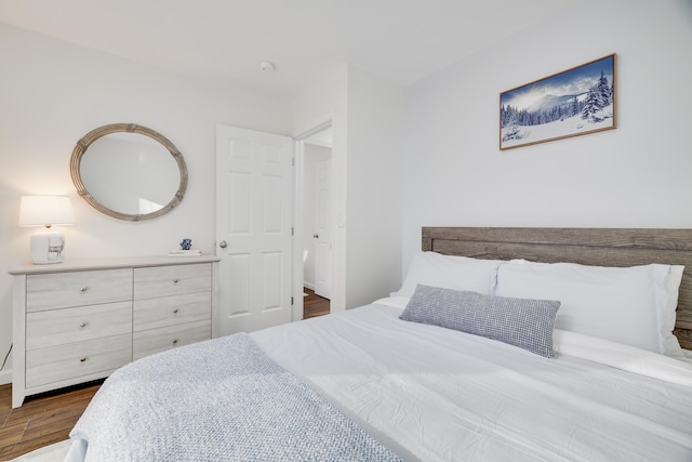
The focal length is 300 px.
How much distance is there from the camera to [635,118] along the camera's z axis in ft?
5.22

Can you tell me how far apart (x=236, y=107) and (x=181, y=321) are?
2.09 metres

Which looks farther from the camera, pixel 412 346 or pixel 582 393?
pixel 412 346

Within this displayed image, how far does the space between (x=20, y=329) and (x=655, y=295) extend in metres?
3.40

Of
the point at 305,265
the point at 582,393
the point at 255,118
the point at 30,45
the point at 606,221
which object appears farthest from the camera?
the point at 305,265

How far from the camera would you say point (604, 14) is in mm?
1694

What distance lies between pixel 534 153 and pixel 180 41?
2.66 meters

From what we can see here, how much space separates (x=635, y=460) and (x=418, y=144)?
8.06 ft

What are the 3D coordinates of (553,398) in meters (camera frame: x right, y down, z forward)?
(0.67, 0.54, 0.96)

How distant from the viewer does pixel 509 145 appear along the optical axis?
2.09 m

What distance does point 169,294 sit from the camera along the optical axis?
227 centimetres

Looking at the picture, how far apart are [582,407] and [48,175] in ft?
11.0

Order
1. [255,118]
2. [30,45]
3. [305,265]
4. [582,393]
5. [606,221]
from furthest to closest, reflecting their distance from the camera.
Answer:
1. [305,265]
2. [255,118]
3. [30,45]
4. [606,221]
5. [582,393]

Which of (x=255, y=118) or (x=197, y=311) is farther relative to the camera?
(x=255, y=118)

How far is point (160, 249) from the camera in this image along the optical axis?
2633mm

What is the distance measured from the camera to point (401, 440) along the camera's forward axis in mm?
771

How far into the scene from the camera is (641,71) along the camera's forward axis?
61.9 inches

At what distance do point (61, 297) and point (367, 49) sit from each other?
274 centimetres

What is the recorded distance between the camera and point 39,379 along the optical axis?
1.86m

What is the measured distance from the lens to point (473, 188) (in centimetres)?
233

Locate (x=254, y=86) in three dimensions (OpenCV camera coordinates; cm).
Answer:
(-90, -143, 293)

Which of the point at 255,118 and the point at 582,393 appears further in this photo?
the point at 255,118

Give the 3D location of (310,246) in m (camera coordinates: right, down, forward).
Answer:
(-0.60, 0.26, 5.06)
